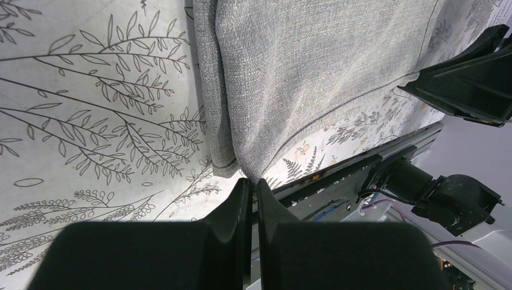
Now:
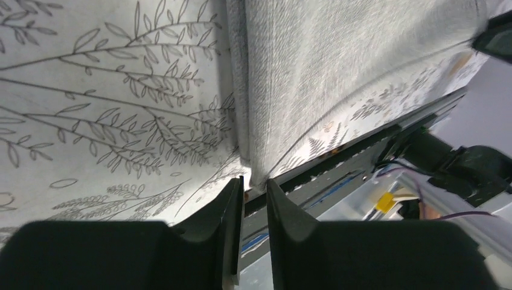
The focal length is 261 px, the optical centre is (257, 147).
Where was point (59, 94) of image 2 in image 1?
[32, 91]
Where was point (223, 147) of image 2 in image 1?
[196, 160]
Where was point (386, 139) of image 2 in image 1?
[367, 168]
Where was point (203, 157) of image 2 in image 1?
[175, 168]
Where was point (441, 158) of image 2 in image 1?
[422, 187]
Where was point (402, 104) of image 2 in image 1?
[378, 133]
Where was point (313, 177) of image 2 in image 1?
[293, 203]
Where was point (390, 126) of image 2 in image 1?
[370, 156]
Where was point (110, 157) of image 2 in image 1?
[79, 159]
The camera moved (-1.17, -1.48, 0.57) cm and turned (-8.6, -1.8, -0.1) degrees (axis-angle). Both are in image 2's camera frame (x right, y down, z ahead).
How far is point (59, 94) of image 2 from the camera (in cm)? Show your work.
Match in image 1: (32, 91)
Lens distortion: small
Corrected for the turn = (32, 91) rotated by (8.6, 1.8, 0.1) degrees = (37, 50)
Disparity in y = 50 - 94 = -44 px
Pixels from centre = 50 - 147 = -97 px
Depth = (focal length · move down - pixels from centre · move ahead) / disparity = (261 · (-1.48) - (-97) · 0.57) / (-44) = (-386.28 - (-55.29)) / (-44) = -330.99 / (-44) = 7.5 cm
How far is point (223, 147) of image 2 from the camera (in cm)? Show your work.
Match in image 1: (196, 160)
Lens distortion: small
Corrected for the turn = (196, 160) rotated by (8.6, 1.8, 0.1) degrees = (204, 121)
Disparity in y = 121 - 147 = -26 px
Pixels from centre = 121 - 147 = -26 px
Depth = (focal length · move down - pixels from centre · move ahead) / disparity = (261 · (-1.48) - (-26) · 0.57) / (-26) = (-386.28 - (-14.82)) / (-26) = -371.46 / (-26) = 14.3 cm
